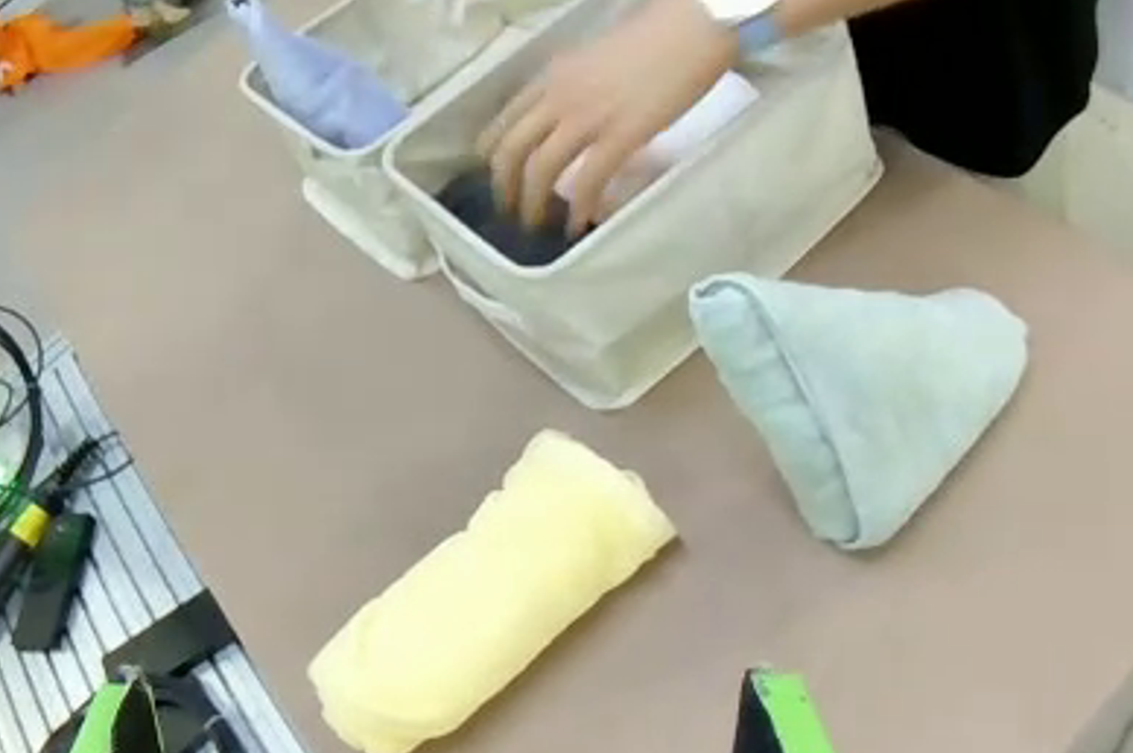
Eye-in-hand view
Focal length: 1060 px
In this photo, the way the yellow roll must go, left or right, to reach the light blue cone towel located at (x=871, y=392) is right.
the on-screen vertical direction for getting the yellow roll to the light blue cone towel located at (x=871, y=392) is up
